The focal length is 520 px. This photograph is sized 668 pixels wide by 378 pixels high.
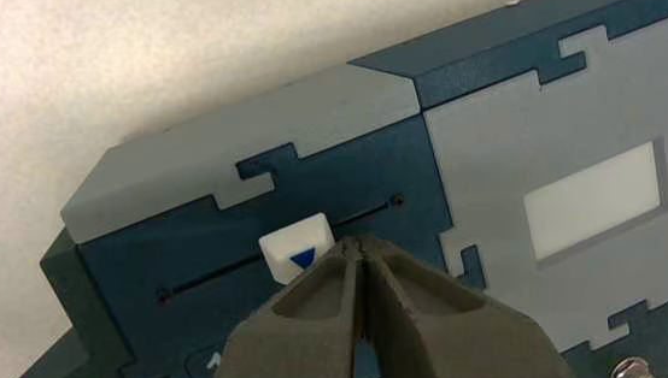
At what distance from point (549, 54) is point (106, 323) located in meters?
0.15

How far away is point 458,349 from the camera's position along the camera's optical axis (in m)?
0.07

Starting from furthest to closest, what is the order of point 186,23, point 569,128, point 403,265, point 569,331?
point 186,23 > point 569,331 > point 569,128 > point 403,265

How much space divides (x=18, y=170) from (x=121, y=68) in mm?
58

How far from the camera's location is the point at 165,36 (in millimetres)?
204

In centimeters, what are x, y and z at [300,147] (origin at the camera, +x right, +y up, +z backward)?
(-0.9, 1.1, -14.1)

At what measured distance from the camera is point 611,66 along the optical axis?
15.7 cm

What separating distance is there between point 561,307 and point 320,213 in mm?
94

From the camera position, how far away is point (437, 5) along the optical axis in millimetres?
227

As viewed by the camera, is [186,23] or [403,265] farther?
[186,23]

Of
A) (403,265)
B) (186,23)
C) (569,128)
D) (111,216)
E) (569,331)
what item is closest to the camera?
(403,265)

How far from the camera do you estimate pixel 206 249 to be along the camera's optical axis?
14.2cm

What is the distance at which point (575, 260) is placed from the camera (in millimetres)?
175

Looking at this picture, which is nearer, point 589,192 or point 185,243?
point 185,243

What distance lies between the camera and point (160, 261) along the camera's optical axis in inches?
5.51

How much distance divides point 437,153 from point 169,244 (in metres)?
0.08

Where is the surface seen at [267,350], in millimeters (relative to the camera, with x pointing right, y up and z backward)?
(-9, -21, -67)

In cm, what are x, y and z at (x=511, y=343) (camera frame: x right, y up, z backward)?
(2.2, -2.0, -6.7)

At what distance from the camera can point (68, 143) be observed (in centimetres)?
20.7

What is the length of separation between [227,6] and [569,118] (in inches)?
5.31

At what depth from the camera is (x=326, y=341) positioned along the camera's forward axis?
0.226ft

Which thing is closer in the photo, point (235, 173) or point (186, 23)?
point (235, 173)

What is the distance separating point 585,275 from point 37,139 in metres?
0.21
